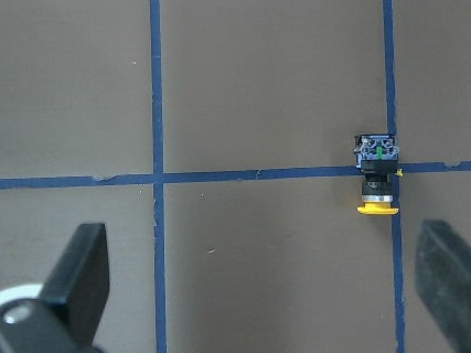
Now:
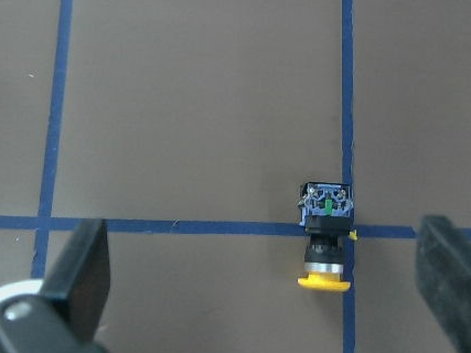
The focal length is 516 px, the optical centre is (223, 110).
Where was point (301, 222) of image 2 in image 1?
[358, 165]
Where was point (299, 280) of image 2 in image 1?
[358, 208]
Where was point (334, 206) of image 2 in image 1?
[384, 152]
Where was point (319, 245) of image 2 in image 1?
[373, 182]
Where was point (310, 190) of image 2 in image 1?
[364, 140]
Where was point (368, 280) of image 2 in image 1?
[412, 204]
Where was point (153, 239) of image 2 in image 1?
[243, 185]
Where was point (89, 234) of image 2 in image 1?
on the gripper
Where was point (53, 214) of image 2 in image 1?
[165, 171]
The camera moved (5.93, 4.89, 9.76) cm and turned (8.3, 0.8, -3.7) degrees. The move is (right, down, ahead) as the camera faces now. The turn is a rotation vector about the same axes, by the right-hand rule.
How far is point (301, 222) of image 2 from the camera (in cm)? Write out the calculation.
Same point in image 1: (358, 165)
Lens distortion: small
Without the rotation = (358, 165) rotated by (-8.3, -0.8, 3.7) degrees = (348, 251)
Shift in x = 348 - 301 = 47 px
Pixels from centre = 348 - 223 = 125 px
Depth = (focal length · move right - pixels from centre · move ahead) / shift = (516 · 5.93 - 125 · 9.76) / 47 = (3059.88 - 1220) / 47 = 1839.88 / 47 = 39.1 cm
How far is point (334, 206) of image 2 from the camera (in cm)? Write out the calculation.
Same point in image 1: (384, 152)
Lens distortion: small
Without the rotation = (384, 152) rotated by (-8.3, -0.8, 3.7) degrees = (374, 239)
Shift in x = 374 - 334 = 40 px
Pixels from centre = 374 - 223 = 151 px
Depth = (focal length · move right - pixels from centre · move ahead) / shift = (516 · 5.93 - 151 · 9.76) / 40 = (3059.88 - 1473.76) / 40 = 1586.12 / 40 = 39.7 cm
